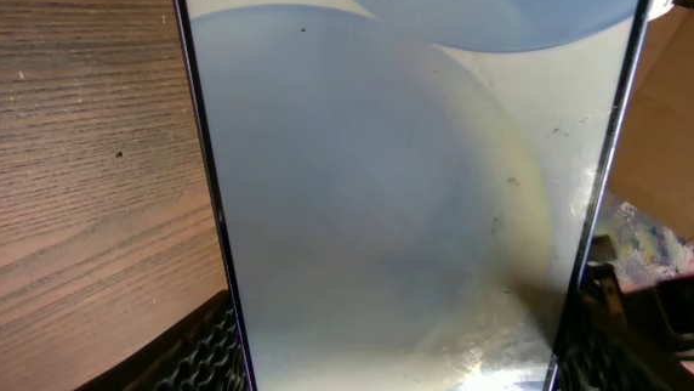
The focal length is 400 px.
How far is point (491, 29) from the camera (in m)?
0.06
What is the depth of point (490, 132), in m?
0.07
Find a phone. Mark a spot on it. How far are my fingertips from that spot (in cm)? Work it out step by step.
Where the fingertips would meet: at (381, 313), depth ≈ 9.5 cm
Phone: at (410, 79), depth ≈ 6.7 cm
Ahead = object depth - fingertip depth = 6.7 - 9.5 = -2.8 cm
Right of the fingertips ≈ 0.5 cm
Down from the fingertips ≈ -5.0 cm
Distance = sqrt(ahead^2 + right^2 + down^2) = sqrt((-2.8)^2 + 0.5^2 + (-5.0)^2) = 5.8 cm
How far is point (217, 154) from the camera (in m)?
0.07
